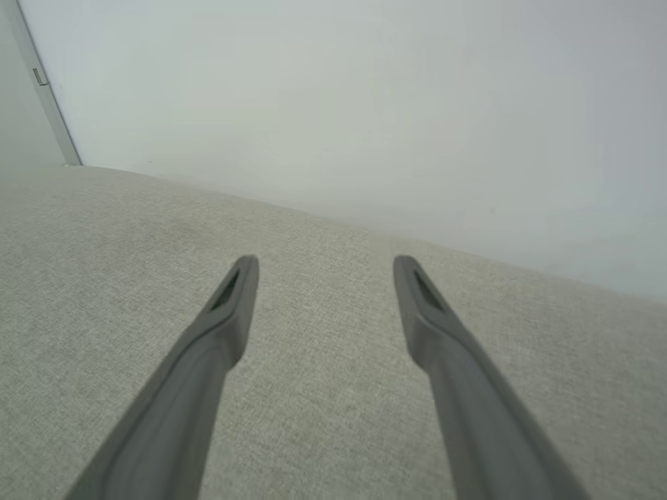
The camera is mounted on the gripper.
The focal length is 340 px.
Prompt: how far away is the plain pale wall at (365, 105) from the camera in this shot
[mm] Answer in JSON.
Response: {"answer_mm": 465}

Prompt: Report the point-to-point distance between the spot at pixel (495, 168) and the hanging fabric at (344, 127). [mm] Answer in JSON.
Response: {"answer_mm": null}

